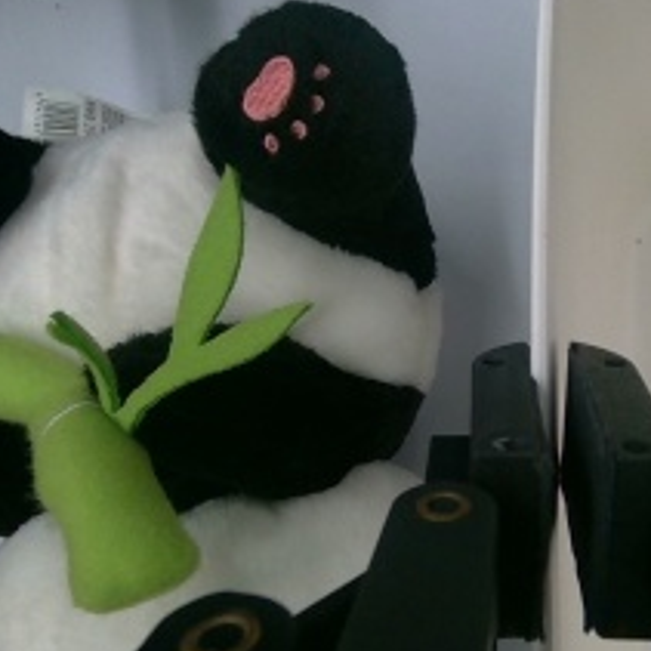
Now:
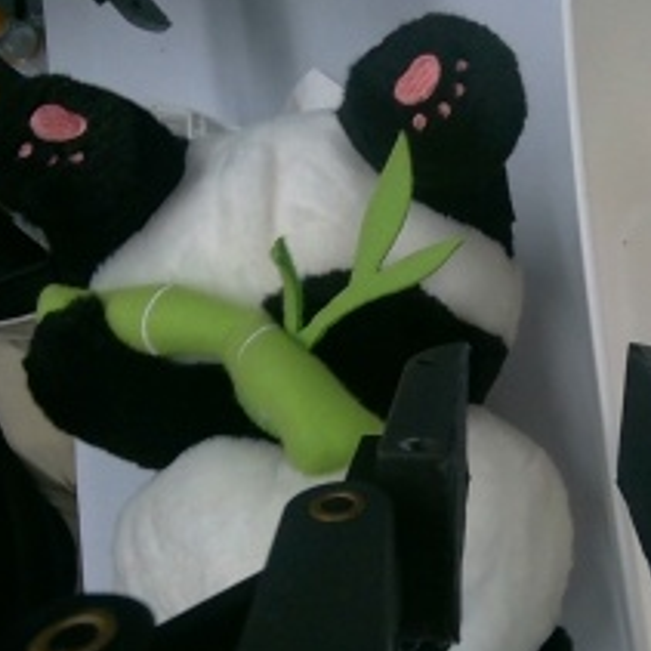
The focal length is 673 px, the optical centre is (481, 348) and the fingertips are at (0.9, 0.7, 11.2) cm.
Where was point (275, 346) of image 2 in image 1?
[78, 436]
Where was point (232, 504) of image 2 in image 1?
[43, 614]
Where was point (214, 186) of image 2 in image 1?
[50, 211]
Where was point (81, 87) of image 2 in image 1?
out of view
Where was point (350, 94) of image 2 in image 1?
[198, 102]
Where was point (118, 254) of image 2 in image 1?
out of view
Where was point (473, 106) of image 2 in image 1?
[334, 124]
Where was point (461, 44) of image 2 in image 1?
[321, 45]
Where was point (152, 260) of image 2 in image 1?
out of view
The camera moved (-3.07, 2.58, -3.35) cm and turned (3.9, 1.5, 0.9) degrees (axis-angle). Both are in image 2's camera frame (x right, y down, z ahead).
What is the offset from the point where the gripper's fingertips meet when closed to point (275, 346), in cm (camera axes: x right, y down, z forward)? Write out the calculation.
In image 1: (78, 436)
Lens distortion: small
With the camera's turn undone = (78, 436) rotated by (-3.9, -1.5, -0.9) degrees = (51, 492)
Disparity in x = 51 - 275 = -224 px
Pixels from centre = 51 - 481 = -430 px
Depth = (focal length * move right - pixels from centre * move ahead) / disparity = (673 * (-3.07) - (-430) * (-3.35)) / (-224) = (-2066.11 - 1440.5) / (-224) = -3506.61 / (-224) = 15.7 cm
Right of the camera = (x - centre x) * depth / focal length = (275 - 481) * 15.7 / 673 = -4.8 cm
Down from the camera = (y - centre y) * depth / focal length = (346 - 348) * 15.7 / 673 = 0.0 cm
From the fingertips = (right, down, depth) - fingertips = (-4.8, 0.0, 15.7) - (0.9, 0.7, 11.2) = (-5.7, -0.7, 4.5) cm
Between the fingers? no
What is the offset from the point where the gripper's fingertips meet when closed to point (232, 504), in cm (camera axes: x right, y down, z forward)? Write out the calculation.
In image 1: (43, 614)
Lens distortion: small
With the camera's turn undone = (43, 614) rotated by (-3.9, -1.5, -0.9) degrees = (8, 681)
Disparity in x = 8 - 232 = -224 px
Pixels from centre = 8 - 481 = -473 px
Depth = (focal length * move right - pixels from centre * move ahead) / disparity = (673 * (-3.07) - (-473) * (-3.35)) / (-224) = (-2066.11 - 1584.55) / (-224) = -3650.66 / (-224) = 16.3 cm
Right of the camera = (x - centre x) * depth / focal length = (232 - 481) * 16.3 / 673 = -6.0 cm
Down from the camera = (y - centre y) * depth / focal length = (504 - 348) * 16.3 / 673 = 3.8 cm
From the fingertips = (right, down, depth) - fingertips = (-6.0, 3.8, 16.3) - (0.9, 0.7, 11.2) = (-6.9, 3.1, 5.1) cm
Between the fingers? no
